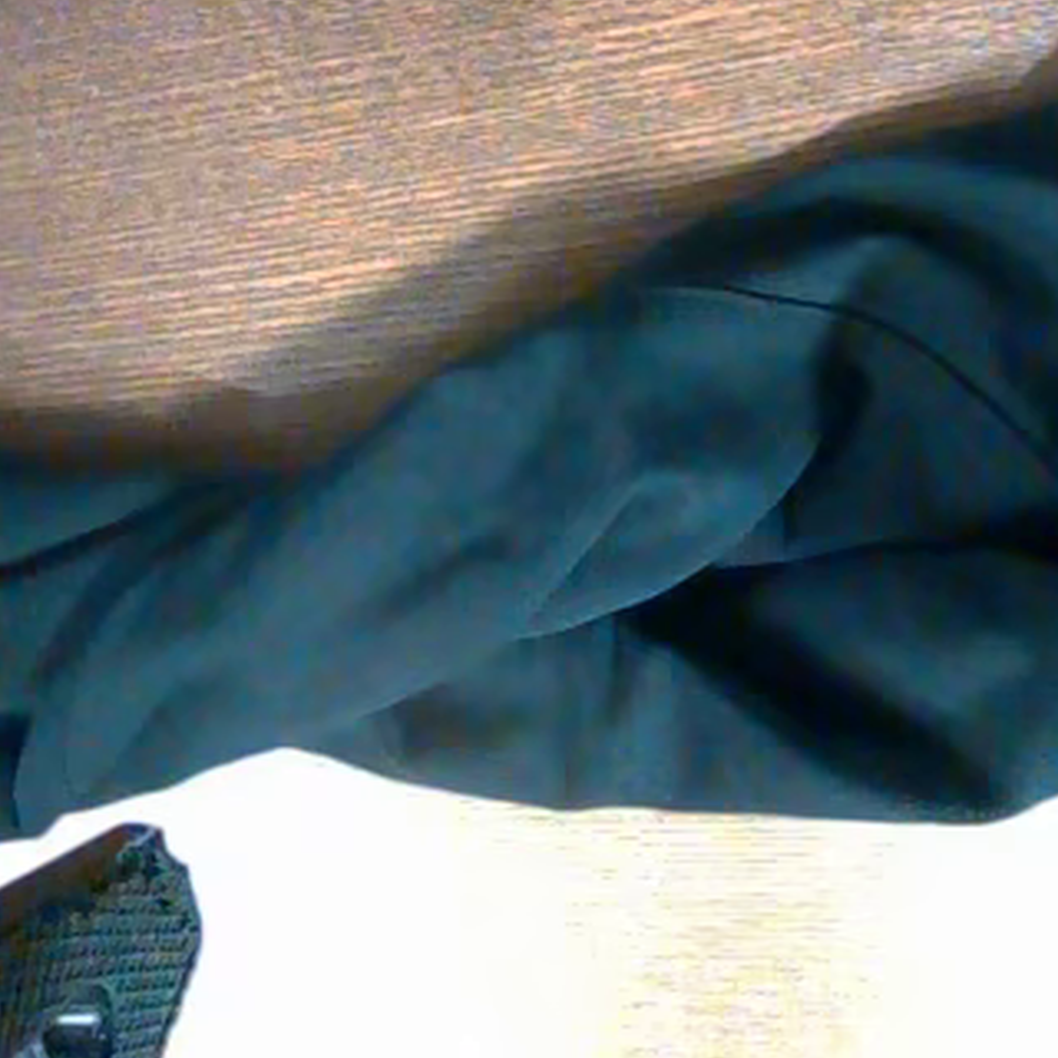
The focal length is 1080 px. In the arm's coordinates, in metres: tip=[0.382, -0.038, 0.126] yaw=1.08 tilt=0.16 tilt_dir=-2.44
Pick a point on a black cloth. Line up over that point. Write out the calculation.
Black cloth: at (887, 530)
Going straight down, the gripper lands at: (752, 483)
Gap right in the image ≈ 0.023 m
Gap up in the image ≈ -0.008 m
Image right, in the arm's axes = (cos(yaw), sin(yaw)) = (cos(1.08), sin(1.08)) = (0.471, 0.882)
Image up, in the arm's axes = (-sin(yaw), cos(yaw)) = (-0.882, 0.471)
Move = gap right · image right + gap up · image up = 0.023 · (0.471, 0.882) + (-0.008) · (-0.882, 0.471) = (0.018, 0.017) m
New position = tip + move = (0.382, -0.038) + (0.018, 0.017) = (0.400, -0.021) m
Length of the move = √(0.018² + 0.017²) = 0.025 m
Lined up before moving (within 0.02 m)? 0.025 ≥ 0.02, so no
